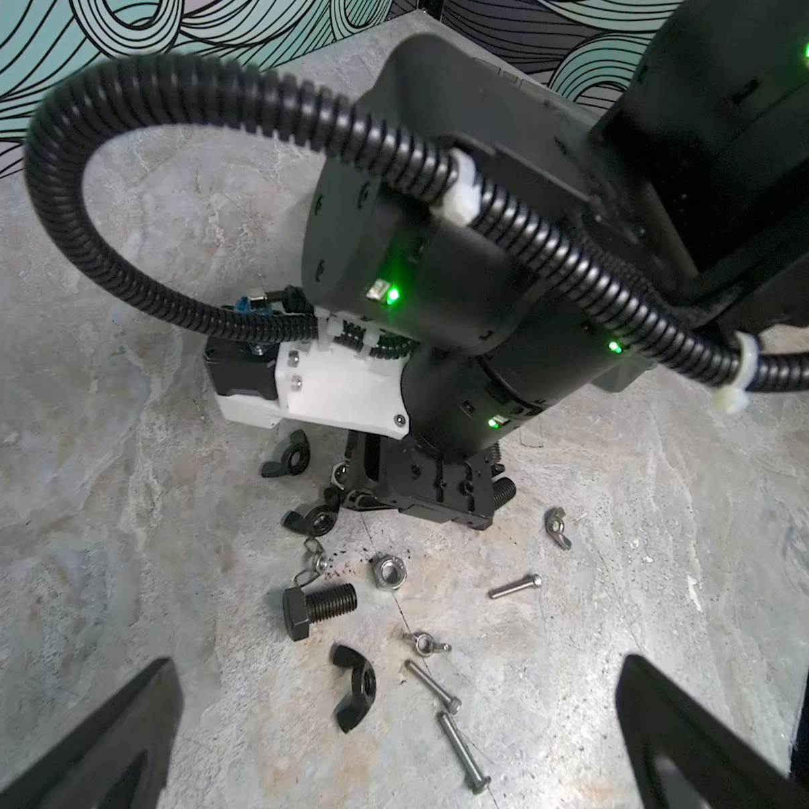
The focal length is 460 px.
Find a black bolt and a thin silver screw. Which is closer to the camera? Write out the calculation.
Black bolt: pixel (311, 608), depth ≈ 25.9 cm
Thin silver screw: pixel (532, 580), depth ≈ 29.9 cm
Depths: 25.9 < 29.9
Answer: black bolt
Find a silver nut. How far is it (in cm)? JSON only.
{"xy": [388, 565], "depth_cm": 28.9}
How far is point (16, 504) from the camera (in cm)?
27.0
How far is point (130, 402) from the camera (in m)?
0.312
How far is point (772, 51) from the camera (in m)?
0.112
